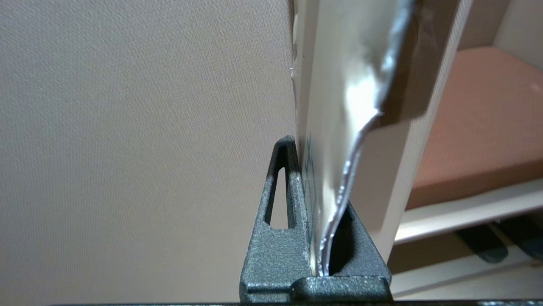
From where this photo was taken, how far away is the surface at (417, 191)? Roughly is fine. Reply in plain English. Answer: About 53 cm.
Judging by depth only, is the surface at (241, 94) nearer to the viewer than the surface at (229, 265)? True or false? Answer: True.
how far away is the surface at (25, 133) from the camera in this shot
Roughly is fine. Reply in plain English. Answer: 15 cm or so.
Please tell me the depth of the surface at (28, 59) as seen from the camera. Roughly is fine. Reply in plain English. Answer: It's roughly 13 cm from the lens.
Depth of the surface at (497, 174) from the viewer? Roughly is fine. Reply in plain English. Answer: Its depth is about 54 cm.
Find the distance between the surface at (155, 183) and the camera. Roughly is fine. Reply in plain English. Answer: The depth is 19 cm.
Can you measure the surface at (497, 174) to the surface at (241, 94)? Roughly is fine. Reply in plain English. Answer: Around 60 cm, point to point.
